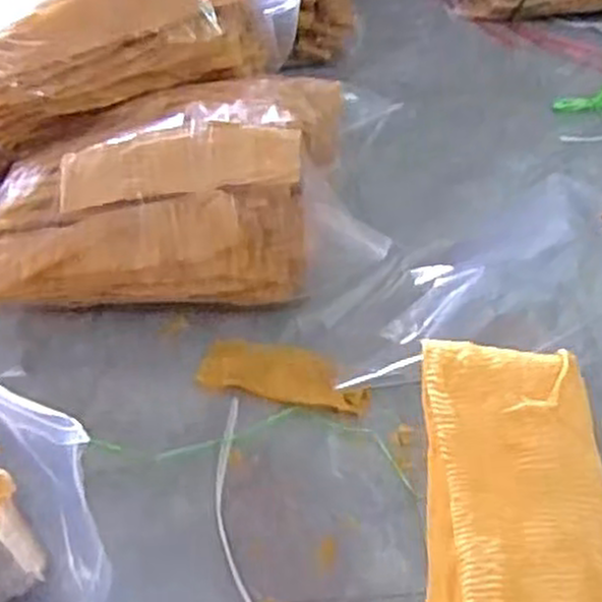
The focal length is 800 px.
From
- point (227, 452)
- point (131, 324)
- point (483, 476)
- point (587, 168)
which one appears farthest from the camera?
point (587, 168)

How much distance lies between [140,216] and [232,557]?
1.226 ft

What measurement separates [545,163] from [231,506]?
66.9cm

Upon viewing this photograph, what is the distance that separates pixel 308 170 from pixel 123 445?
1.232ft

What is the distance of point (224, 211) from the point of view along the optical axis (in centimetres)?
85.4

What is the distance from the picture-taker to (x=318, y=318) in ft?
3.19

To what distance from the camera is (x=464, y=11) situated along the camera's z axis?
136.8 cm

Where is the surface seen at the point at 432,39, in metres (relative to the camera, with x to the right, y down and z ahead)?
(0.225, -0.449, 1.368)

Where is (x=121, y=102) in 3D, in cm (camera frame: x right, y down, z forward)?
(-22.3, -24.7, 98.5)

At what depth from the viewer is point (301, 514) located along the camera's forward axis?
2.721ft

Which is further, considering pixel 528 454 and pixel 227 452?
pixel 227 452

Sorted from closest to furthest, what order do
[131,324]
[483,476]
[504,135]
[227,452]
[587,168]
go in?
[483,476] → [227,452] → [131,324] → [587,168] → [504,135]

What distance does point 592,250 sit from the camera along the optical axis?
1.00 meters

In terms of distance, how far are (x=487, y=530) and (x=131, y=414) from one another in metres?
0.64

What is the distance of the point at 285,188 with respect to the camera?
0.88 m

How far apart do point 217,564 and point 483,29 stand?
0.99 m

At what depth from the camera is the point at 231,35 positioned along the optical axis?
0.98 m

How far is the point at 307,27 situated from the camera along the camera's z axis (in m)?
1.20

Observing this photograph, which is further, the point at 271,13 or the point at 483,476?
the point at 271,13

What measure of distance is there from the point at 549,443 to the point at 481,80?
1064 millimetres

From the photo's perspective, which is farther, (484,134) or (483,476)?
(484,134)

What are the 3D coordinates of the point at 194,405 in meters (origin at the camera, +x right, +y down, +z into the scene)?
(-0.123, 0.121, 0.930)

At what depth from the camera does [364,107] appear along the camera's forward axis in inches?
43.69
